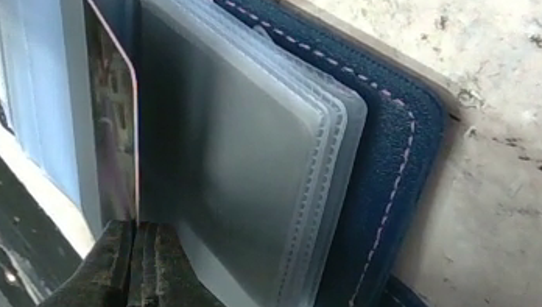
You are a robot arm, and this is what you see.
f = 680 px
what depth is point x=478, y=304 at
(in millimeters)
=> 118
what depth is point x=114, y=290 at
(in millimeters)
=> 98
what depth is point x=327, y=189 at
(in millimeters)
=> 116
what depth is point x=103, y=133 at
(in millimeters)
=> 152
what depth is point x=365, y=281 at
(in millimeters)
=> 125
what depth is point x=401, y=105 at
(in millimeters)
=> 106
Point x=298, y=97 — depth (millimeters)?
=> 110
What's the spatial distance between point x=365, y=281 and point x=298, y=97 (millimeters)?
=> 38
